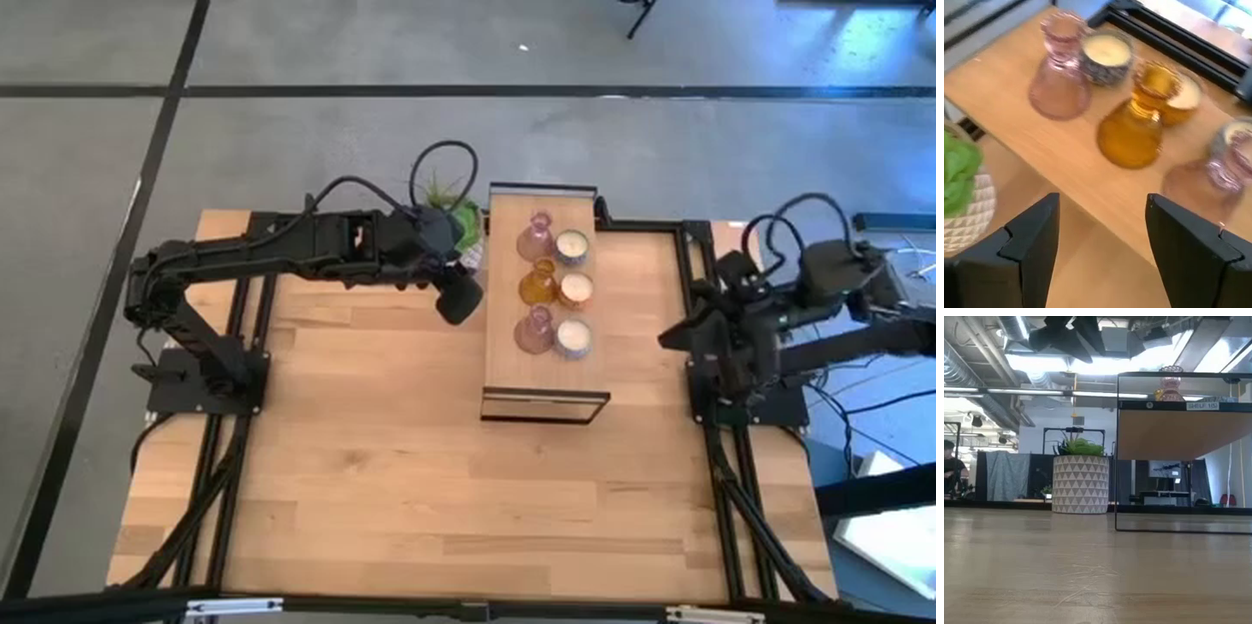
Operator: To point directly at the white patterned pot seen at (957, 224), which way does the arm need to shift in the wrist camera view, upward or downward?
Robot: It's down.
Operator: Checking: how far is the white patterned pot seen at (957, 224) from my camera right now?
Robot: 288 mm.
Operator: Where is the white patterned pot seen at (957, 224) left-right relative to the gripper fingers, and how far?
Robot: Estimate: 134 mm to the left.
